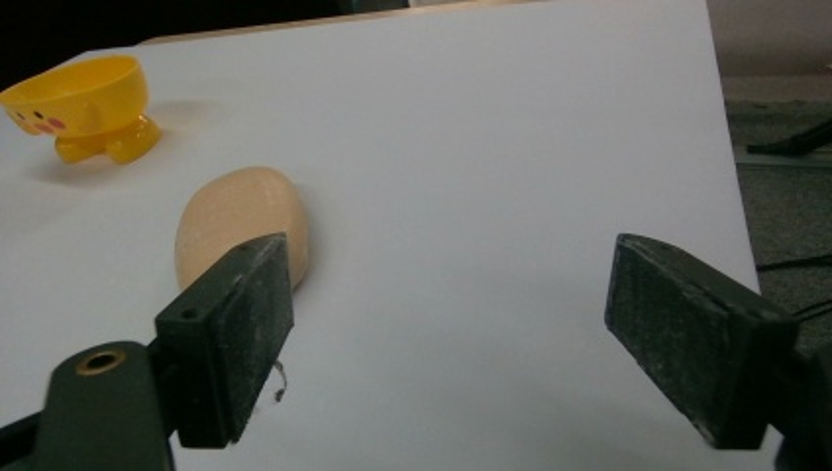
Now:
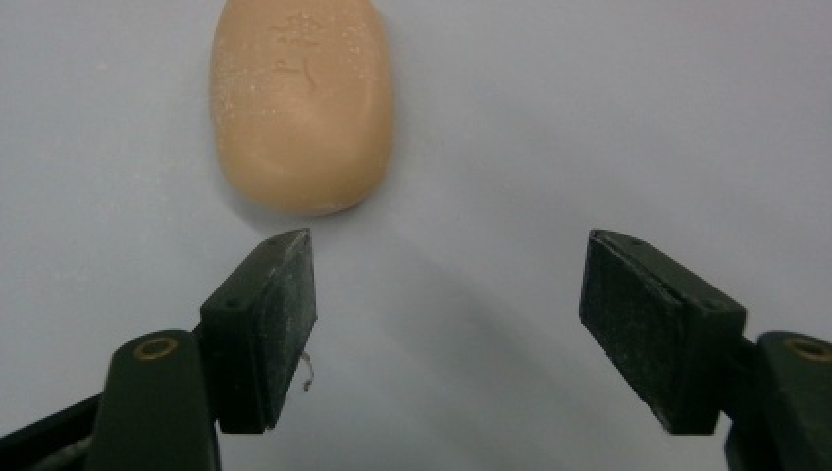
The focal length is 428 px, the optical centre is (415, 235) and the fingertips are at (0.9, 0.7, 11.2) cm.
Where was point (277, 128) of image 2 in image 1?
[214, 248]
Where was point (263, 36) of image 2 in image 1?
[206, 207]
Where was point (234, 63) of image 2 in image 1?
[187, 227]
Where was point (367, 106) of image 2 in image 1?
[279, 218]
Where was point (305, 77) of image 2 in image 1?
[232, 216]
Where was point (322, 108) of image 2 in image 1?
[245, 227]
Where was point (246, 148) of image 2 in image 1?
[194, 268]
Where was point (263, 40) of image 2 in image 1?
[206, 209]
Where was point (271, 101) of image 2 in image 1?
[210, 236]
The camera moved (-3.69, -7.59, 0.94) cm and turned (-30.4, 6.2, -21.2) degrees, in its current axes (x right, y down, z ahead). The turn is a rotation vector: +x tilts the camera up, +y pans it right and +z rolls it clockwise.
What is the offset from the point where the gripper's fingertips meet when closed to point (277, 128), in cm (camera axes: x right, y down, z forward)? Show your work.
In image 1: (214, 248)
Lens distortion: small
Corrected for the turn = (214, 248) rotated by (30.4, -6.2, 21.2) degrees = (167, -114)
Parallax in y = -114 − 128 = -242 px
Pixels from centre = -114 − 235 = -349 px
Depth = (focal length × move down − pixels from centre × move ahead) / parallax = (428 × (-7.59) − (-349) × 0.94) / (-242) = (-3248.52 − (-328.06)) / (-242) = -2920.46 / (-242) = 12.1 cm
Right of the camera = (x − centre x) × depth / focal length = (277 − 415) × 12.1 / 428 = -3.9 cm
Down from the camera = (y − centre y) × depth / focal length = (128 − 235) × 12.1 / 428 = -3.0 cm
From the fingertips = (right, down, depth) − fingertips = (-3.9, -3.0, 12.1) − (0.9, 0.7, 11.2) = (-4.8, -3.7, 0.9) cm
Is that point where the fingertips would close? no
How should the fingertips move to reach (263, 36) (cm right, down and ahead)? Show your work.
In image 1: (206, 207)
Lens distortion: small
Corrected for the turn = (206, 207) rotated by (30.4, -6.2, 21.2) degrees = (161, -186)
Parallax in y = -186 − 36 = -222 px
Pixels from centre = -186 − 235 = -421 px
Depth = (focal length × move down − pixels from centre × move ahead) / parallax = (428 × (-7.59) − (-421) × 0.94) / (-222) = (-3248.52 − (-395.74)) / (-222) = -2852.78 / (-222) = 12.9 cm
Right of the camera = (x − centre x) × depth / focal length = (263 − 415) × 12.9 / 428 = -4.6 cm
Down from the camera = (y − centre y) × depth / focal length = (36 − 235) × 12.9 / 428 = -6.0 cm
From the fingertips = (right, down, depth) − fingertips = (-4.6, -6.0, 12.9) − (0.9, 0.7, 11.2) = (-5.5, -6.7, 1.7) cm
Is that point where the fingertips would close? no
